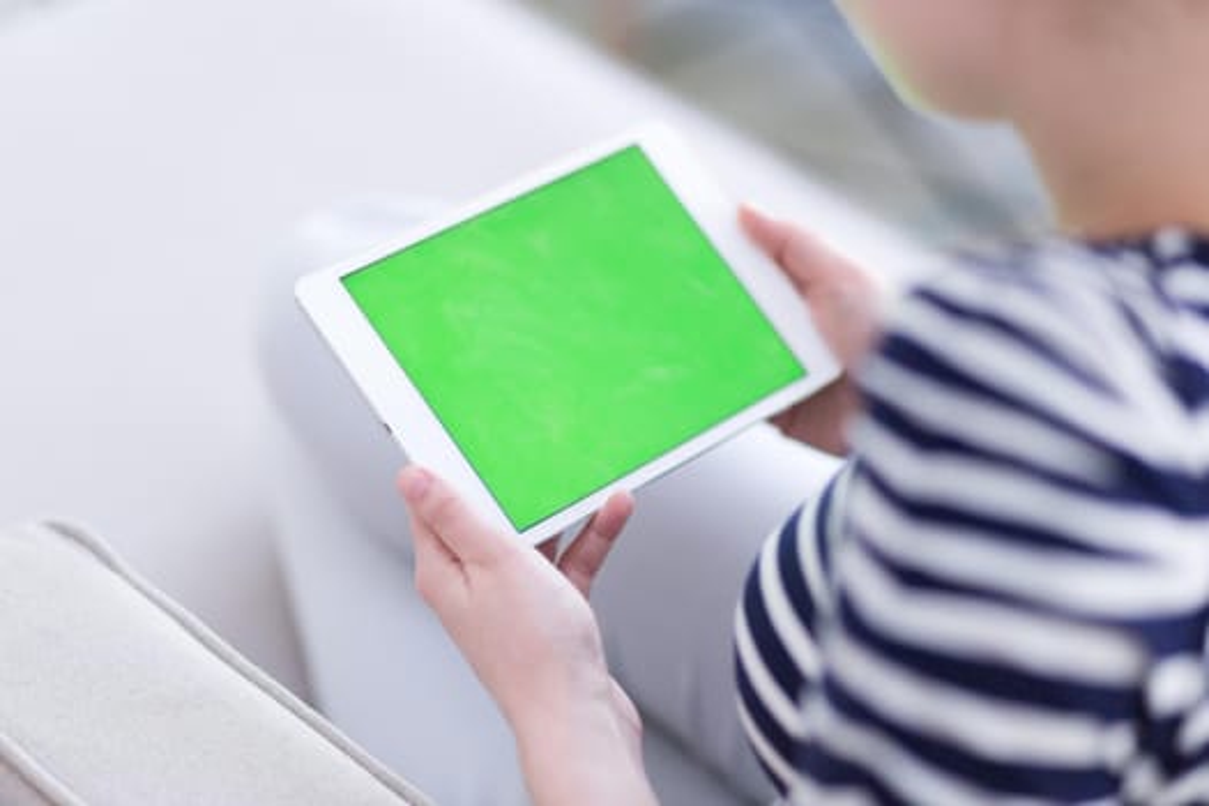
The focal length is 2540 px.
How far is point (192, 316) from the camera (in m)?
1.285
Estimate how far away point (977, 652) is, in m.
0.710
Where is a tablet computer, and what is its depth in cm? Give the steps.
Pixel: (569, 332)
Endpoints: (344, 365), (800, 300)
Span in the image = √((800 − 344)² + (365 − 300)²) = 461 px
Real span ≈ 18.0 cm
Distance = focal length × real span / span in the image = 2540 × 18.0 / 461 = 99.2 cm
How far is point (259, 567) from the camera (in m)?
1.187
